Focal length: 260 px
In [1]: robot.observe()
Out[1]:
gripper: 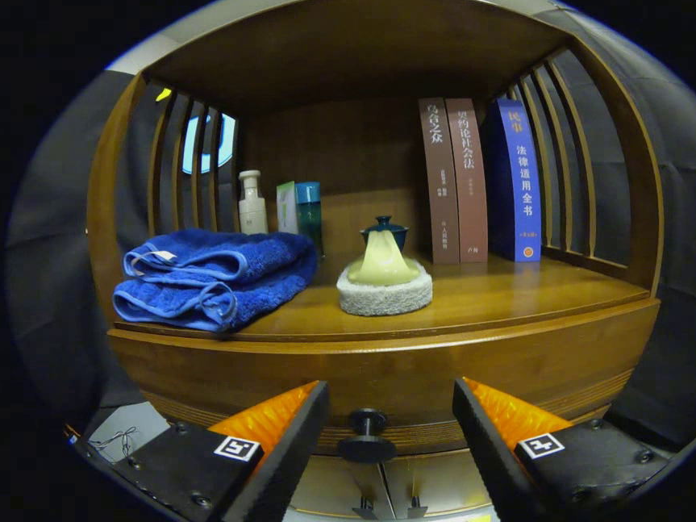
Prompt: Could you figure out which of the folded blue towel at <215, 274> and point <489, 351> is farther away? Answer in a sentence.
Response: My answer is the folded blue towel at <215, 274>.

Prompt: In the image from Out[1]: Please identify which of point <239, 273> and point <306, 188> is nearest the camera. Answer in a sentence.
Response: The nearer one is point <239, 273>.

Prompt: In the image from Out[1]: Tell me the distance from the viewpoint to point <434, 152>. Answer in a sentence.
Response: The camera is 30.8 centimeters from point <434, 152>.

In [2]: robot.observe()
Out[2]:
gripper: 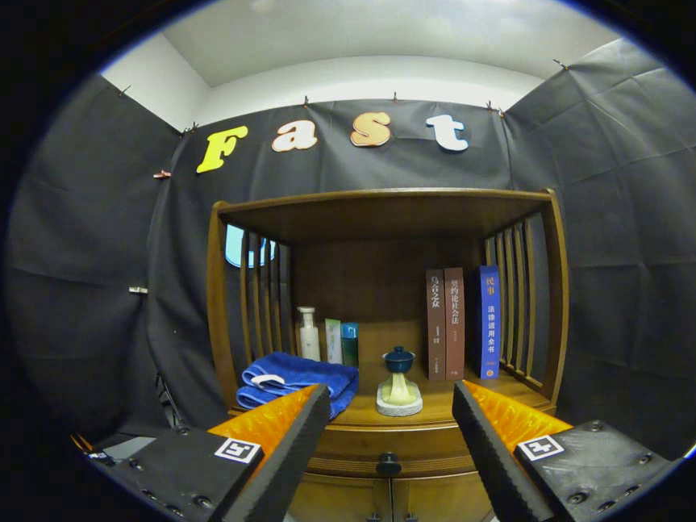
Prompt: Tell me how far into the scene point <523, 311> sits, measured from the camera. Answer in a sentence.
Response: Its depth is about 47.0 centimeters.

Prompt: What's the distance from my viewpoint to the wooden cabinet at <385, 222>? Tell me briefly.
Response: Around 54.4 centimeters.

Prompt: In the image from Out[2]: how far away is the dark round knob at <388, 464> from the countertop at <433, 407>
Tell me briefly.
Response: 14.2 centimeters or so.

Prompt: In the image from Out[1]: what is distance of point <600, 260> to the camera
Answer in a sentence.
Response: It's roughly 20.2 centimeters from the lens.

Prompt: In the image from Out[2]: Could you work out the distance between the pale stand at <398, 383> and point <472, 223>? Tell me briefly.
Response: roughly 40.9 centimeters

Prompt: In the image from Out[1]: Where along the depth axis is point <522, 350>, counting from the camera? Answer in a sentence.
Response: It's roughly 12.5 centimeters from the lens.

